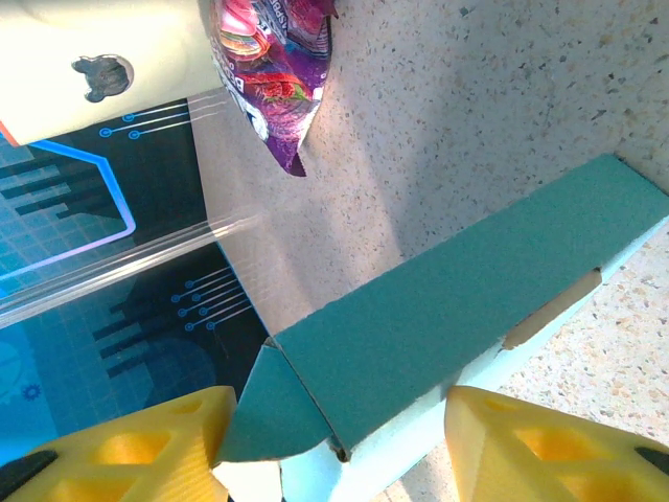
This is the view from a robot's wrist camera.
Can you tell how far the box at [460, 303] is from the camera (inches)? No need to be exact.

The box at [460, 303] sits about 4 in away.

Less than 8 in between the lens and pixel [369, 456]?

Yes.

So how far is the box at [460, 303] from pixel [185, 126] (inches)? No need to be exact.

~28 in

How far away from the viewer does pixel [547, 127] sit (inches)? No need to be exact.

6 in or so.

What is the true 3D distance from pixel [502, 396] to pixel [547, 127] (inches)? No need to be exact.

Just about 5 in.

